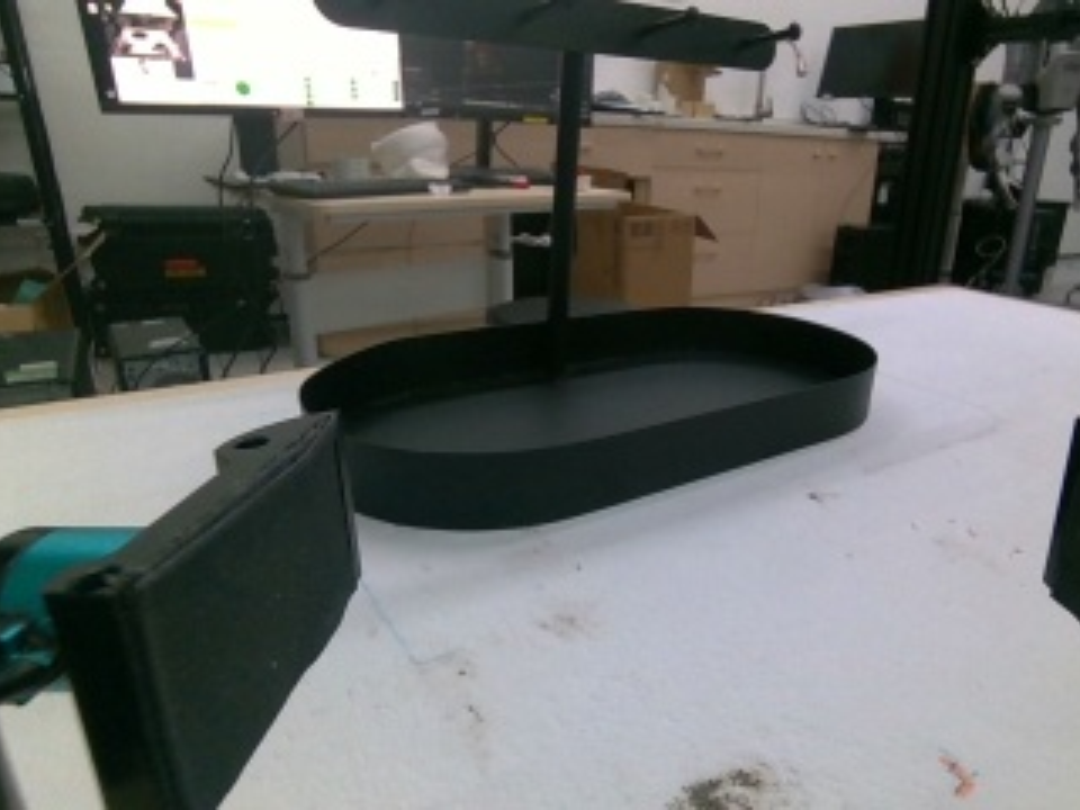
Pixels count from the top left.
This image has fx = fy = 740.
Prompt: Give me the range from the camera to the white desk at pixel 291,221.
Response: Approximately 162.5 cm.

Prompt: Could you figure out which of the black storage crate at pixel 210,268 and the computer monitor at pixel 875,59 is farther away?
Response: The computer monitor.

